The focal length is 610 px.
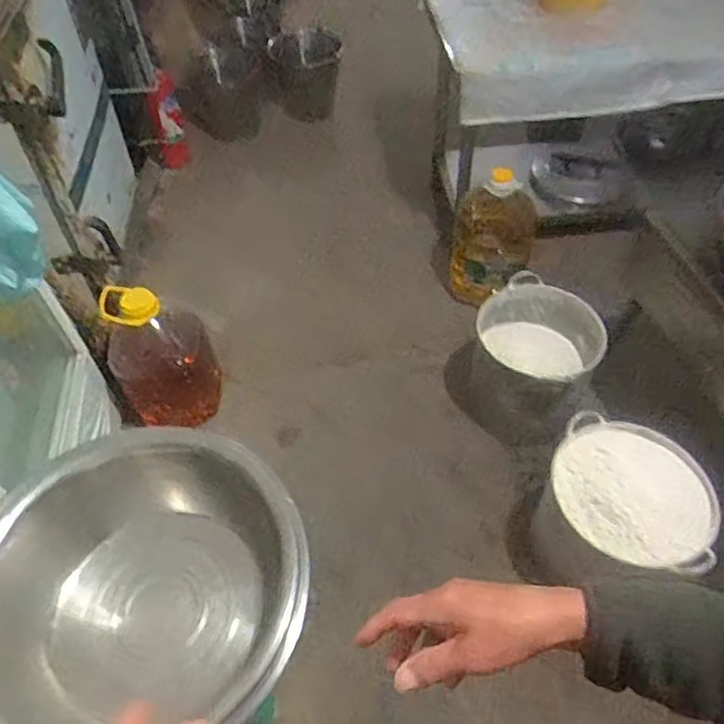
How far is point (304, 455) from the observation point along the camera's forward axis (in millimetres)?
1673

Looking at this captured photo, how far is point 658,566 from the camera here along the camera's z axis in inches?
44.53

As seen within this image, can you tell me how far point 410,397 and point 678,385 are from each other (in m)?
0.680

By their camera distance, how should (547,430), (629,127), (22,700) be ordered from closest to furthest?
1. (22,700)
2. (547,430)
3. (629,127)

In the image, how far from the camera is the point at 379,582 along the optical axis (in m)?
1.536

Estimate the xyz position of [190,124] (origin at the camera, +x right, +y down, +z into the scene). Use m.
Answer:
(-0.656, -0.910, 2.356)

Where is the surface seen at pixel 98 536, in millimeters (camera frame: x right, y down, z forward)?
(-428, 284, 1005)

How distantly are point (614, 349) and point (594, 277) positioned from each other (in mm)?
720

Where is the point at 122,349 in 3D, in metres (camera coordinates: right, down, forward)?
(-0.587, -0.031, 1.512)

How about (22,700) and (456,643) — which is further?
(22,700)

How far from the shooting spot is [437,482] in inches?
64.85

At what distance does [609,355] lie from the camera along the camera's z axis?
144.7cm

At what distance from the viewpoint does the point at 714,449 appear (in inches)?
49.91

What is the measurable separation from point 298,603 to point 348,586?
65.5cm

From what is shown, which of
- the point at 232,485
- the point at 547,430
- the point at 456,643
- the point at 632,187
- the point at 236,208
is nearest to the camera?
the point at 456,643

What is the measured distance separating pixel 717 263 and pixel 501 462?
772 millimetres

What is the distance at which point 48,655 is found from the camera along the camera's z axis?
0.901 m

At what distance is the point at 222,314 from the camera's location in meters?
2.359

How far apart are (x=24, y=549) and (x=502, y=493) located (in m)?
1.113

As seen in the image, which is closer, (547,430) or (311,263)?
(547,430)

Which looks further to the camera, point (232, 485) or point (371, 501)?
point (371, 501)

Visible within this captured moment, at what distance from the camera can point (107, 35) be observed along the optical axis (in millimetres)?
1916

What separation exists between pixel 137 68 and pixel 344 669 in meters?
1.905
